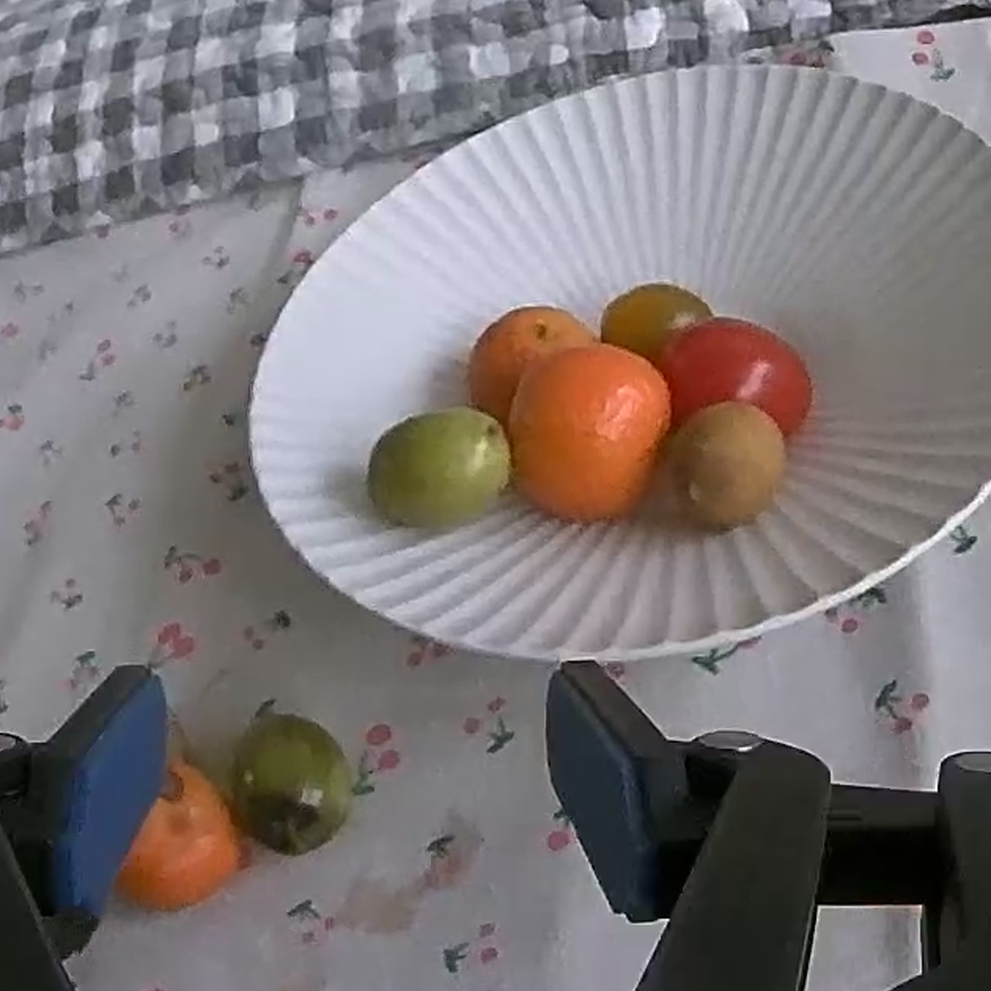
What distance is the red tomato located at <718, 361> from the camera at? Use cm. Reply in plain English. Seen from the camera, the red tomato located at <718, 361> lies at a depth of 27.3 centimetres.
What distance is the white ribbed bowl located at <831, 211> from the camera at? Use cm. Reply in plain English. Seen from the camera, the white ribbed bowl located at <831, 211> lies at a depth of 31.4 centimetres.
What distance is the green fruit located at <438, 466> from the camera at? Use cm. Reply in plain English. Seen from the camera, the green fruit located at <438, 466> lies at a depth of 26.9 centimetres.
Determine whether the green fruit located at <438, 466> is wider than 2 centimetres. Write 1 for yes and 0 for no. 1
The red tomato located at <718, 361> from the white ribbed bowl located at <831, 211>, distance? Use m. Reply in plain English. distance from the red tomato located at <718, 361> to the white ribbed bowl located at <831, 211> is roughly 0.078 metres
